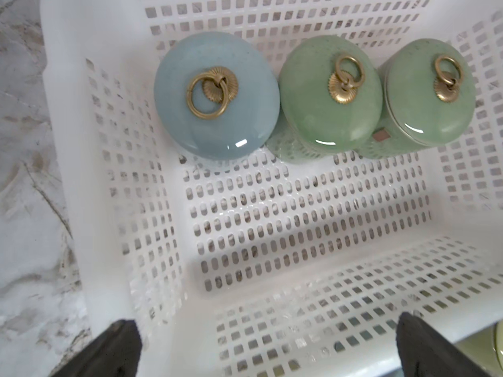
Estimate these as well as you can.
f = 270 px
[request] Is the yellow-green canister seen at (330,86) located left of the jaws in this frame?
[reply] No
[request] Which one, the white perforated basket seen at (266,265) or the blue tea canister seen at (218,103), is closer to the gripper's fingertips?
[reply] The blue tea canister
[request] The direction from the white perforated basket seen at (266,265) to the yellow-green canister seen at (330,86) in the image: down or up?
[reply] Up
